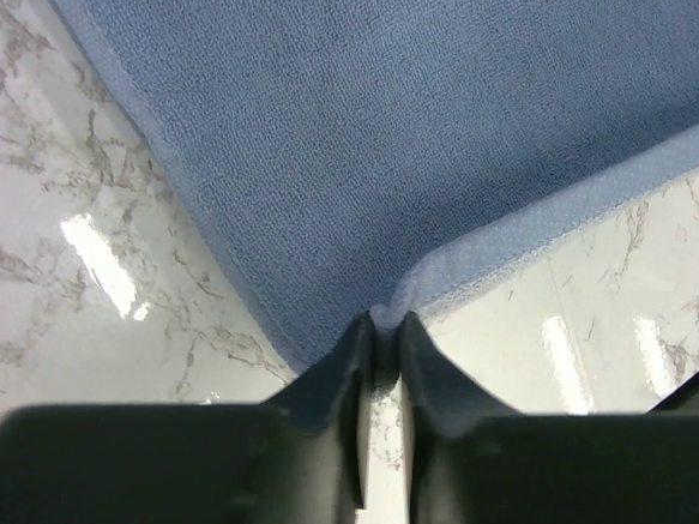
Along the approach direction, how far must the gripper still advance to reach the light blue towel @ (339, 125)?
Still 6.6 cm.
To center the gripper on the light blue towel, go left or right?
The answer is left.
